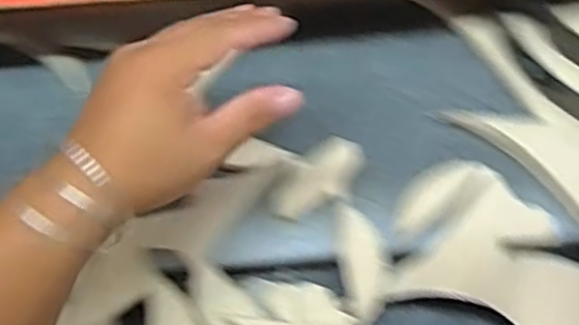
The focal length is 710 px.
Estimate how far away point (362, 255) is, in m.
0.49
